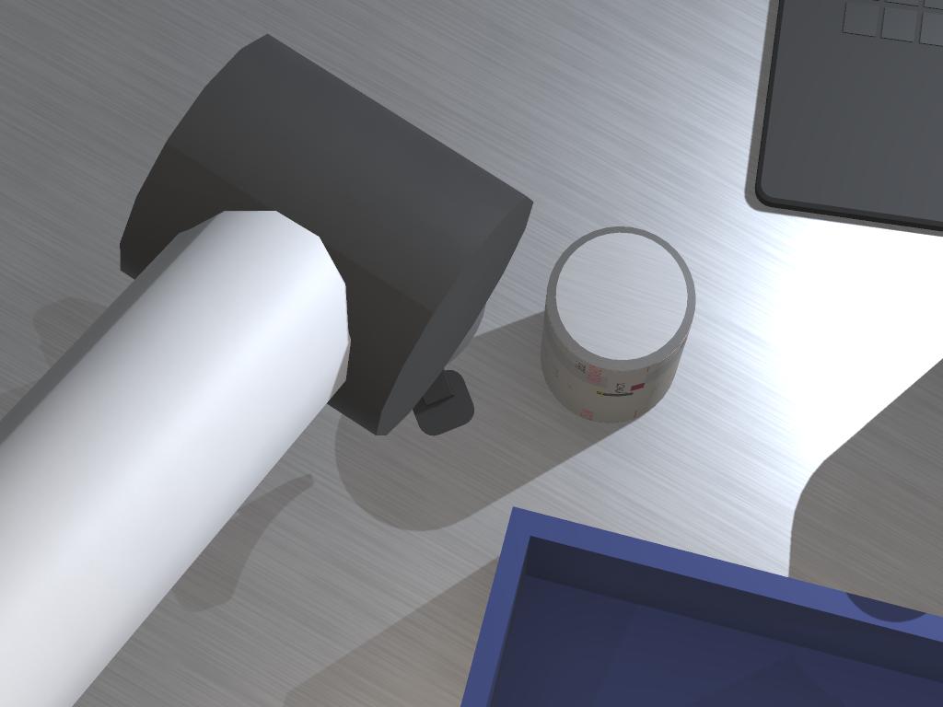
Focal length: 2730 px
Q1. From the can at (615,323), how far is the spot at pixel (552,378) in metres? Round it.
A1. Approximately 0.1 meters

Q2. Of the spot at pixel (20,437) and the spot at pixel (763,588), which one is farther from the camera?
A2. The spot at pixel (763,588)

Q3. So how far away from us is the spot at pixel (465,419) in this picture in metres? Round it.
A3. Approximately 1.2 meters

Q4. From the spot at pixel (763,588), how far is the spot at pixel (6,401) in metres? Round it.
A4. Approximately 0.4 meters

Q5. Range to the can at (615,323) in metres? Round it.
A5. Approximately 1.2 meters

